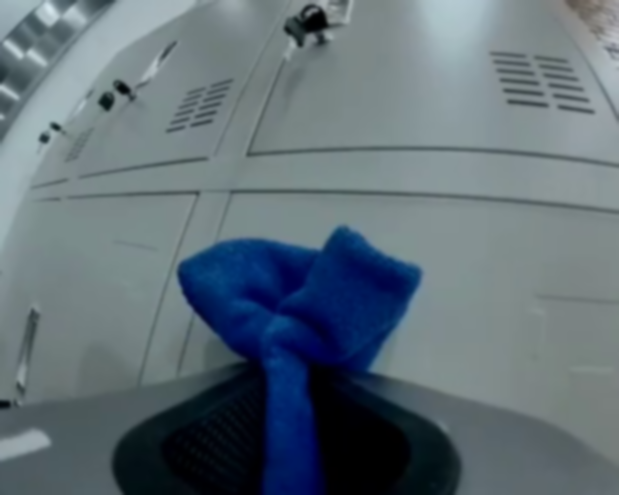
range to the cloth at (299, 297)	4.0 inches.
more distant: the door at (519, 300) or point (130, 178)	Point (130, 178).
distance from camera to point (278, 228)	5.8 inches.
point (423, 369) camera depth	4.0 inches.
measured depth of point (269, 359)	3.8 inches.
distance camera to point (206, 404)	2.7 inches.
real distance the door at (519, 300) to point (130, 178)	12.3 inches.
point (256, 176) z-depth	6.6 inches.
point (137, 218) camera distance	7.7 inches.
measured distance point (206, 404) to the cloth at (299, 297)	2.0 inches.
